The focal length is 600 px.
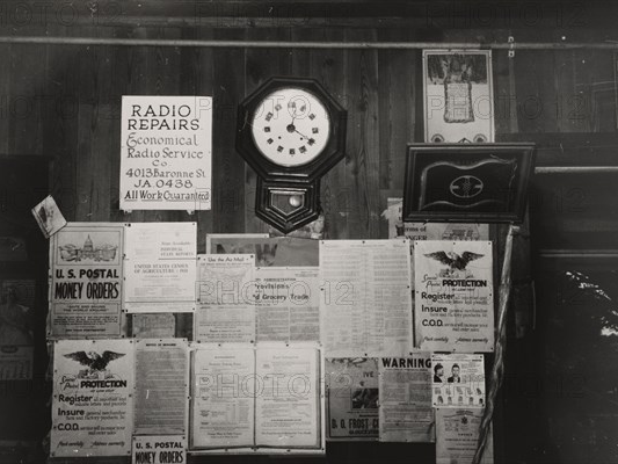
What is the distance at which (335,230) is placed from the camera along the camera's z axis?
3.34 meters

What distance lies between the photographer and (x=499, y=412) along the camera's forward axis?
10.6 feet

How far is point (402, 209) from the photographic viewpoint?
129 inches

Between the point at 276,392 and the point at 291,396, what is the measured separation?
3.3 inches

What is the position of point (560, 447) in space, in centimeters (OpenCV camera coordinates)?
(136, 117, 327)

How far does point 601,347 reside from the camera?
3.37 m

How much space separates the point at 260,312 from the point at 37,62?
1907 millimetres

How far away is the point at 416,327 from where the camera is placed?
3.29 m

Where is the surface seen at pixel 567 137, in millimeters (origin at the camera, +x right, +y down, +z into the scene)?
(1459, -533, 3400)

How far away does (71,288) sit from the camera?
329 cm

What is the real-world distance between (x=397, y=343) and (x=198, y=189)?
1.38 m

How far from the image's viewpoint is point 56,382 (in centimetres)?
325

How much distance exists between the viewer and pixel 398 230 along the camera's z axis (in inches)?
132

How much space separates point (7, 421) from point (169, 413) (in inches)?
35.0

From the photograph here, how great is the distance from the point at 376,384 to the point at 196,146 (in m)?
1.64

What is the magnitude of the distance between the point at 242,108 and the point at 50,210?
1.20 metres

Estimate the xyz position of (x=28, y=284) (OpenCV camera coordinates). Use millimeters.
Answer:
(-1551, 292, 3329)

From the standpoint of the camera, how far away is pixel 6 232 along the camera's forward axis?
336 centimetres
